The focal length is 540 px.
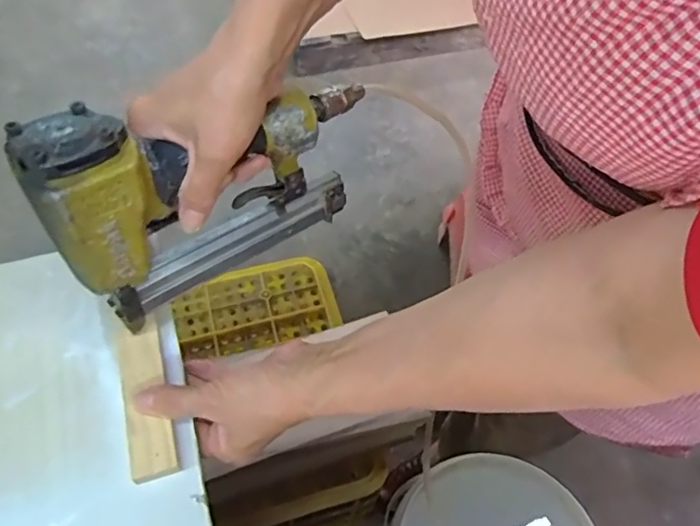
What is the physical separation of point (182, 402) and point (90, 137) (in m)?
0.183

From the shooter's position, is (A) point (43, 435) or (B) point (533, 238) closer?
(A) point (43, 435)

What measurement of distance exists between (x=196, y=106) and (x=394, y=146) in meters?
1.298

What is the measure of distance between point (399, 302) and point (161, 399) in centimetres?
89.9

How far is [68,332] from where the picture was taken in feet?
1.415

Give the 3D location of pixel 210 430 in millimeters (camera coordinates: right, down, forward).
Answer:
(-105, 125, 407)

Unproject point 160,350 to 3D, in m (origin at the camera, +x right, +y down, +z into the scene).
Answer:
(-0.144, 0.067, 0.413)

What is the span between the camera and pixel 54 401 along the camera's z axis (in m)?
0.404

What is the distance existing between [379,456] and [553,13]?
71.9 cm

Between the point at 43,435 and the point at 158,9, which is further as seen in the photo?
the point at 158,9

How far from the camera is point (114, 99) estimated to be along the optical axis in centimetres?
166.5

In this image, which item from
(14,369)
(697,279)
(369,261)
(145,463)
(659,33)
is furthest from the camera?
(369,261)

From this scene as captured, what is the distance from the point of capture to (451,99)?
1.776 meters

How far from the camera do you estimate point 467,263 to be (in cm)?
65.2

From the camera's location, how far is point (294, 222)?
46.1 cm

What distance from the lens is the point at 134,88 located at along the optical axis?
1699 millimetres

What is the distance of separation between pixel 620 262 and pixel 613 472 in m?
1.096

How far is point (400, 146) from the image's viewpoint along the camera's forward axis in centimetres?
158.2

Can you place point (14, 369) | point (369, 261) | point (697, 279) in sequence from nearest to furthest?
point (697, 279) → point (14, 369) → point (369, 261)

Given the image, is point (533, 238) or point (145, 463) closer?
point (145, 463)

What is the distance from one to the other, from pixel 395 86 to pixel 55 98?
3.399 feet

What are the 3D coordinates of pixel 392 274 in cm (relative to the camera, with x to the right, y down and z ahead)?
(10.2, 2.7, 130.2)

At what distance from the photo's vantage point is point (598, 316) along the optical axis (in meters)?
0.242
